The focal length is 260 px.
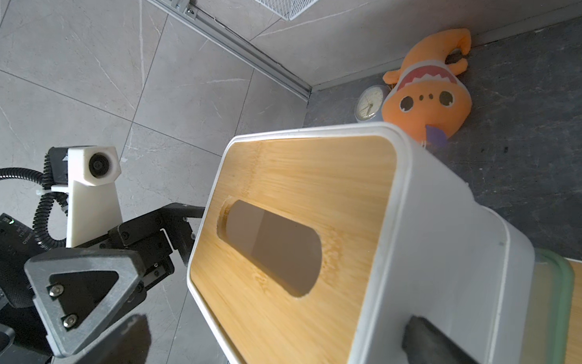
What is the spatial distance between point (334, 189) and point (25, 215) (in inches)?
26.61

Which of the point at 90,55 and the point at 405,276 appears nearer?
the point at 405,276

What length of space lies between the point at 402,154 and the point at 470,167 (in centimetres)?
39.9

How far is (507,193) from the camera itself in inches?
14.79

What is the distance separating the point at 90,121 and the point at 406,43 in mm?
687

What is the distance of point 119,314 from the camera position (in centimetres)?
18.1

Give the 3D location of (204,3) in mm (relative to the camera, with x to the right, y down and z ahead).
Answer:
(-205, -393, 611)

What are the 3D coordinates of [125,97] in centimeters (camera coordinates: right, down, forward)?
(-38.1, -18.1, 59.0)

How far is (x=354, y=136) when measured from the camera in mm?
117

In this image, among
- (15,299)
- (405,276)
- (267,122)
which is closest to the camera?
(405,276)

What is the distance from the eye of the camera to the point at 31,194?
0.511m

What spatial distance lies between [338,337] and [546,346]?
26.4 centimetres

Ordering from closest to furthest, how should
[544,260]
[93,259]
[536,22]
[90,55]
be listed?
[93,259] → [544,260] → [536,22] → [90,55]

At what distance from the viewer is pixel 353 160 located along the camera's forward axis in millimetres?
114

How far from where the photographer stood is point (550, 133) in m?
0.358

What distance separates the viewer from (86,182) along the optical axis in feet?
0.684

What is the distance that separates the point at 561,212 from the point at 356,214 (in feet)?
1.234

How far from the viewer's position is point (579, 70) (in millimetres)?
352

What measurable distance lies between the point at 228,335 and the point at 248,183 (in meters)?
0.087

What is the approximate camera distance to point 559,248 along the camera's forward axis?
32.5 centimetres

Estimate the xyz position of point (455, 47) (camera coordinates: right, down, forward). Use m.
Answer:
(0.287, -0.220, 0.472)

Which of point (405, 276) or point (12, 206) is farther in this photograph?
point (12, 206)

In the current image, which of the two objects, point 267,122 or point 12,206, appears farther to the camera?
point 267,122
